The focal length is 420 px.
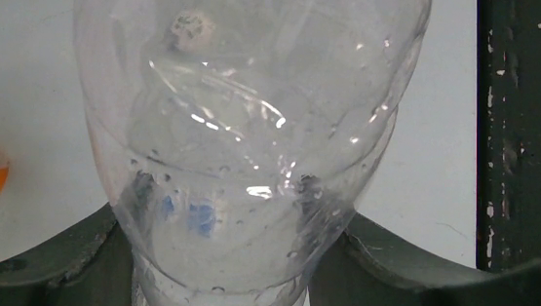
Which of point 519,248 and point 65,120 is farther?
point 65,120

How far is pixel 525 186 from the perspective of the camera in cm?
29.7

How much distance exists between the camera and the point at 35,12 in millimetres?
355

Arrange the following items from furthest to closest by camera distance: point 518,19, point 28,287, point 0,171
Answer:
point 0,171, point 518,19, point 28,287

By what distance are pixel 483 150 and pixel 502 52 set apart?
6.8cm

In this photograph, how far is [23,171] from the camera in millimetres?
368

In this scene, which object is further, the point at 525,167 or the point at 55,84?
the point at 55,84

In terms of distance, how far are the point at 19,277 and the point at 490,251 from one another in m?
0.312

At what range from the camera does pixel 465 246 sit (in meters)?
0.308

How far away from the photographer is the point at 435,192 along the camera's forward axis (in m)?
0.309

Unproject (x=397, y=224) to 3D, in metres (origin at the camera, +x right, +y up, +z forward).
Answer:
(0.091, -0.052, 0.315)

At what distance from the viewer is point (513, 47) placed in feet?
0.957

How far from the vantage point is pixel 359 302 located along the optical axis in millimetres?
74

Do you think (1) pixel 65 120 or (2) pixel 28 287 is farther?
(1) pixel 65 120

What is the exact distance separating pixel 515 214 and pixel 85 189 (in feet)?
1.096

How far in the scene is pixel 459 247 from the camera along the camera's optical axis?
0.309 metres

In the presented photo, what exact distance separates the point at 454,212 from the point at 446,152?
0.043m

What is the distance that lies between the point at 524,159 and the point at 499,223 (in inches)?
1.85

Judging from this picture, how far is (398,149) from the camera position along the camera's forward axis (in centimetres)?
31.1

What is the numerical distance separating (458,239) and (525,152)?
74 millimetres

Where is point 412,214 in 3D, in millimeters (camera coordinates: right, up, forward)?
(102, -44, 313)

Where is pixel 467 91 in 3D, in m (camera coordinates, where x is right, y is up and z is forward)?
(0.136, 0.044, 0.301)

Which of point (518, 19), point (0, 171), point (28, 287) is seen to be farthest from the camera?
point (0, 171)
